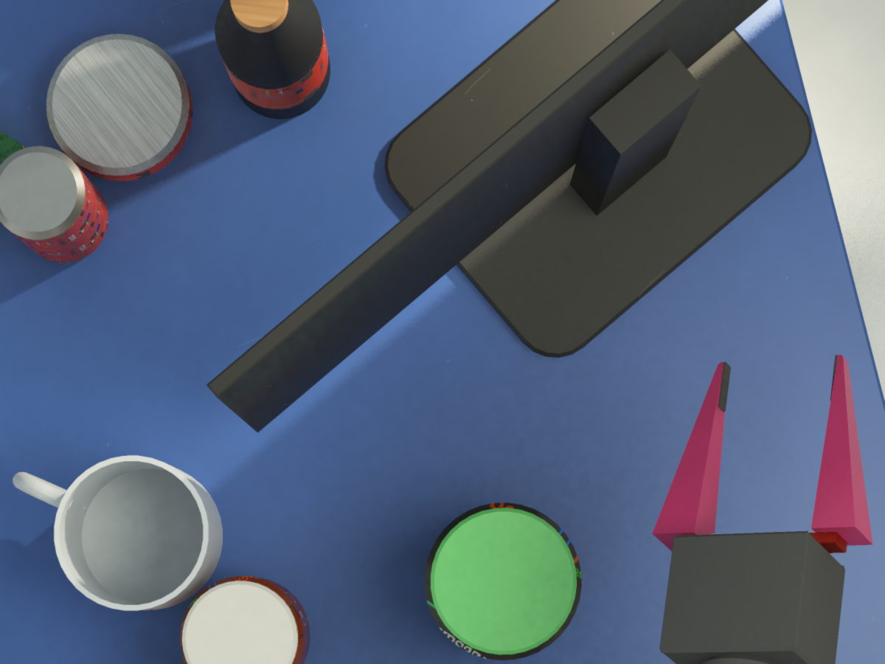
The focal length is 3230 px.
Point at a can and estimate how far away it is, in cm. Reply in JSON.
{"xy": [119, 107], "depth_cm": 191.2}
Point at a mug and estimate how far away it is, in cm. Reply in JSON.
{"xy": [133, 532], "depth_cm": 192.3}
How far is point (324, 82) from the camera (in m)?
1.92
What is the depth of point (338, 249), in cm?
194.1
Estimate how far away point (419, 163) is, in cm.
193.5
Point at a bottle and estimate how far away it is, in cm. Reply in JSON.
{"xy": [274, 54], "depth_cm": 178.2}
